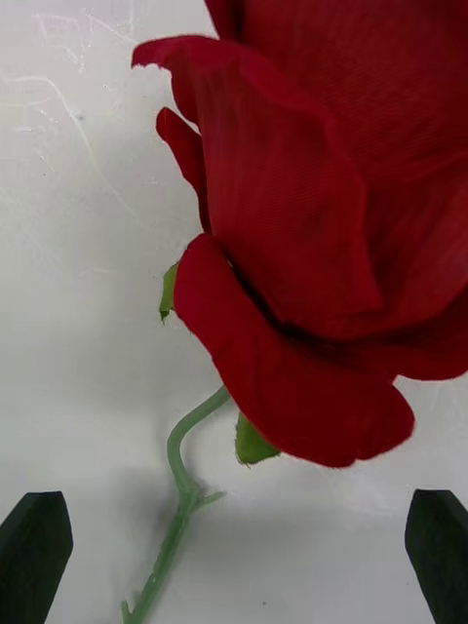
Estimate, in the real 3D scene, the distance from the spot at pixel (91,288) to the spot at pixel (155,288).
2.0 cm
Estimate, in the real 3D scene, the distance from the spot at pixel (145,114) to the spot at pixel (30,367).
8.7 cm
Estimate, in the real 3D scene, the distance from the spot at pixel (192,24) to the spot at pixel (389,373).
10.0 cm
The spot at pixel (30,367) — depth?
12.6 cm
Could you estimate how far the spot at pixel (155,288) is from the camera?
11.7 cm
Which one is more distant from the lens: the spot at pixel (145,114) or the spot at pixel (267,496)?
The spot at pixel (267,496)
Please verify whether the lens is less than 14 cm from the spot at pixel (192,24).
Yes
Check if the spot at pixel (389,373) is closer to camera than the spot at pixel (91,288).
Yes
